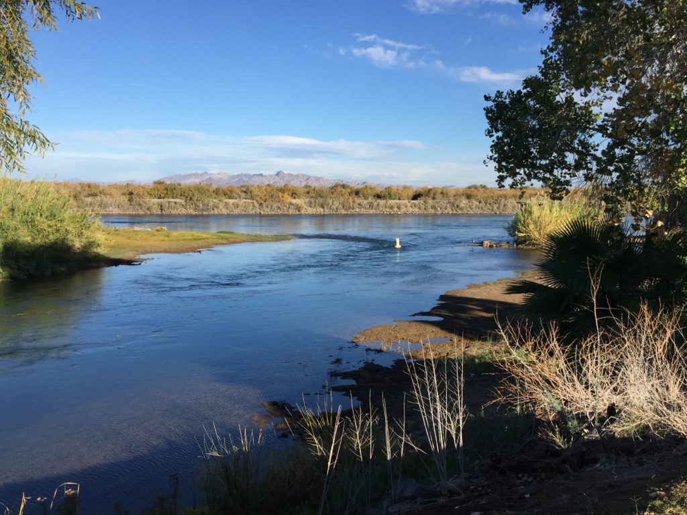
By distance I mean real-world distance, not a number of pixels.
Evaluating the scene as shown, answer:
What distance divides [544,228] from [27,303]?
26.6 metres

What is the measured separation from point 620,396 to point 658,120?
4.28 metres

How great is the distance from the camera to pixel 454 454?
4734 millimetres

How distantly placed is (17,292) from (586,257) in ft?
53.1

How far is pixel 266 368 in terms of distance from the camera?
925 centimetres

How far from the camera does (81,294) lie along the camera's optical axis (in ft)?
54.7

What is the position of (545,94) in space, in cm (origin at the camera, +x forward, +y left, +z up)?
(849, -311, 251)

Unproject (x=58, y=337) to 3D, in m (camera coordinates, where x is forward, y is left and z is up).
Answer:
(11.31, 5.85, -1.64)

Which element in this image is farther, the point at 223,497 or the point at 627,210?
the point at 627,210

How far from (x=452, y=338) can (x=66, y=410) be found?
681 cm

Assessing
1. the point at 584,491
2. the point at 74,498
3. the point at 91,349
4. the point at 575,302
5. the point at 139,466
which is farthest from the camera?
the point at 91,349

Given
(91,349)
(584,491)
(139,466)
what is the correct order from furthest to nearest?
1. (91,349)
2. (139,466)
3. (584,491)

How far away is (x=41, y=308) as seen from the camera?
47.2ft

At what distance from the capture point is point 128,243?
31.8 metres

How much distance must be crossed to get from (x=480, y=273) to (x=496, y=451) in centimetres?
1685

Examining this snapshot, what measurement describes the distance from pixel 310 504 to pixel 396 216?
6776 centimetres

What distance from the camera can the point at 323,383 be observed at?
832 cm

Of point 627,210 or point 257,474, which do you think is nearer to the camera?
point 257,474

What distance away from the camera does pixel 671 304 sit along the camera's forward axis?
7.06 metres

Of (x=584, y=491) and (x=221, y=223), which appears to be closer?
(x=584, y=491)

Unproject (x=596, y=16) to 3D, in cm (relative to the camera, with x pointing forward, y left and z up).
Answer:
(778, -356, 340)

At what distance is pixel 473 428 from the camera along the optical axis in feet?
17.4

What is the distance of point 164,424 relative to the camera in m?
6.90
